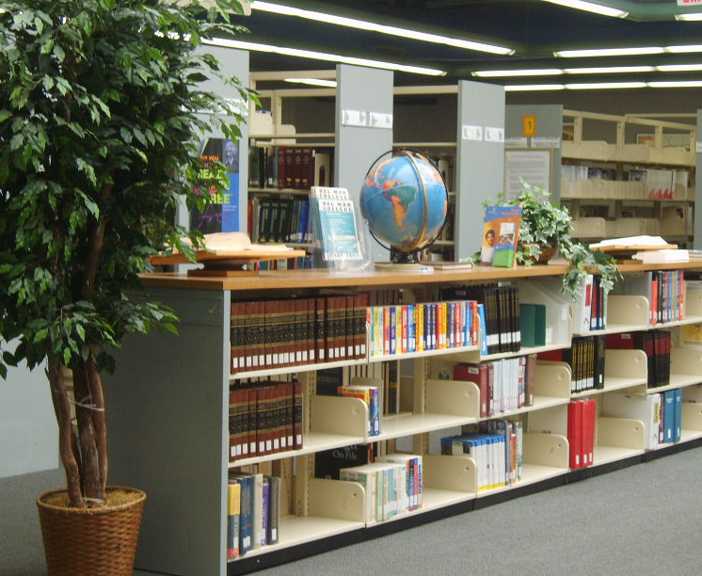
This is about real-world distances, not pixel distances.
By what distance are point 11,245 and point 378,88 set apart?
206 inches

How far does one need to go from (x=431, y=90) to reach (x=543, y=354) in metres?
3.45

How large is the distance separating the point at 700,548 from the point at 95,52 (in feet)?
10.7

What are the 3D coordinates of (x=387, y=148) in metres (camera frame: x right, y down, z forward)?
(0.29, -1.10, 8.86)

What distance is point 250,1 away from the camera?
15.5 ft

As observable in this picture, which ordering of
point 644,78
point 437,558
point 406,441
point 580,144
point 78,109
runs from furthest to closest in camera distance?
point 644,78, point 580,144, point 406,441, point 437,558, point 78,109

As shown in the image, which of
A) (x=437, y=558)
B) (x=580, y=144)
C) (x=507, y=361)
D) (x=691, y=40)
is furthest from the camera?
(x=691, y=40)

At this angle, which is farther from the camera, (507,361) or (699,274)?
(699,274)

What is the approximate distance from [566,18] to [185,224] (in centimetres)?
1052

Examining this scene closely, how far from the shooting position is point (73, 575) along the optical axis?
402 centimetres

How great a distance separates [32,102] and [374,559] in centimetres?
226

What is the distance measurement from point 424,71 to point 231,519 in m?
13.8

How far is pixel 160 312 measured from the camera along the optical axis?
3977mm

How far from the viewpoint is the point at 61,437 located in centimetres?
409

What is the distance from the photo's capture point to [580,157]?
461 inches

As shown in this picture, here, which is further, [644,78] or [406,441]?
[644,78]

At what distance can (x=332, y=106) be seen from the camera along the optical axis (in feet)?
67.3

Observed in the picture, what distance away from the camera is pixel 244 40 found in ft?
46.7

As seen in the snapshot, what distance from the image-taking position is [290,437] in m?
4.56

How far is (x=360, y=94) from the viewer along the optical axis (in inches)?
337

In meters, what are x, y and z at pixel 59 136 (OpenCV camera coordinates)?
(-0.96, -0.50, 3.71)

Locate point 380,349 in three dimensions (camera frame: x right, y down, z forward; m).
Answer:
(0.13, 0.27, 4.99)

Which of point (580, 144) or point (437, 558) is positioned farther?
point (580, 144)
